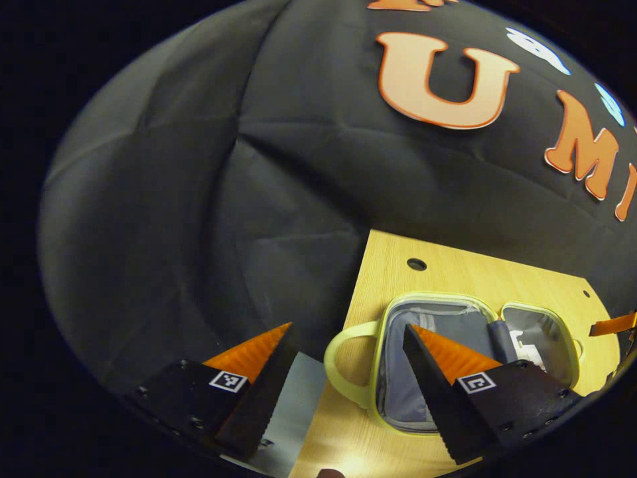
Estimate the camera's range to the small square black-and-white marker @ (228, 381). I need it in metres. 0.07
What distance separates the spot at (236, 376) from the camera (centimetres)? 7
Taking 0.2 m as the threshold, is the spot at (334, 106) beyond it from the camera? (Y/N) Y
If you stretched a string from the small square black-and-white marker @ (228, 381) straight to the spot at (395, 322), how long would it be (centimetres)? 30
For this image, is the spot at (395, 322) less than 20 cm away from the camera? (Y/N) N
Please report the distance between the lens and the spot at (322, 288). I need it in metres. 0.74
